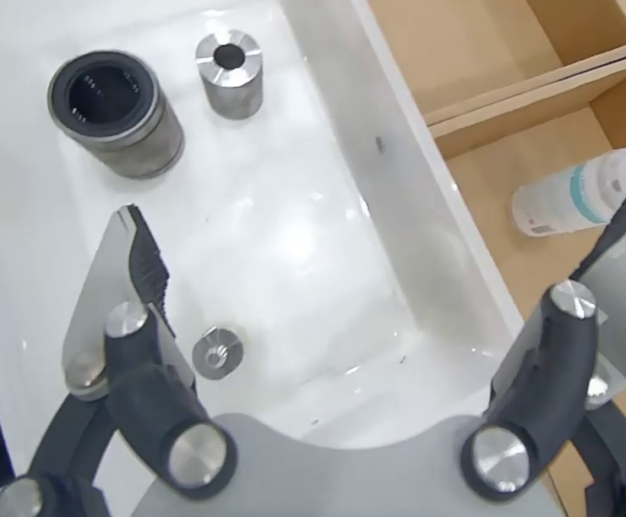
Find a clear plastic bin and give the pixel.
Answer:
(347, 29)

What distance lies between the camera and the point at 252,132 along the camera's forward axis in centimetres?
27.3

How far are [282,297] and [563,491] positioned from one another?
0.23 meters

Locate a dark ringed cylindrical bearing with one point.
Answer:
[115,112]

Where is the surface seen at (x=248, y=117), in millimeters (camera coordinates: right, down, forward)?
(-47, -97, 273)

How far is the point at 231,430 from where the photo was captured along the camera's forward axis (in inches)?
2.72

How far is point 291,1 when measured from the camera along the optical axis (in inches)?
10.35

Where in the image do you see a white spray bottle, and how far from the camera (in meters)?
[601,189], 0.196 meters

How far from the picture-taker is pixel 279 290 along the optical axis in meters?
0.27

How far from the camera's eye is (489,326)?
0.19 m

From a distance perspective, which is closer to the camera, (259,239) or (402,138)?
(402,138)

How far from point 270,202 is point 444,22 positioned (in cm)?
20.3

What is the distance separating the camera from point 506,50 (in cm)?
29.2

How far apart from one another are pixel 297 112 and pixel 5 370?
205mm

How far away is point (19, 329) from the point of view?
19.4cm

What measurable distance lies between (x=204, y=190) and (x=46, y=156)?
94 mm

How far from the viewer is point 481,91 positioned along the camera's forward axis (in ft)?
0.94

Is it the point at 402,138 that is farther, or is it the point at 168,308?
the point at 168,308

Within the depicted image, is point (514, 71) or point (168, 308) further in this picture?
point (514, 71)

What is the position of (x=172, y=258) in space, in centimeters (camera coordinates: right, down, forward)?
(-8.7, -0.1, 26.4)

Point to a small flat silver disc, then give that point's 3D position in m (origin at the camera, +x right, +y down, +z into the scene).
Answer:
(218, 354), at (-0.047, 0.045, 0.218)
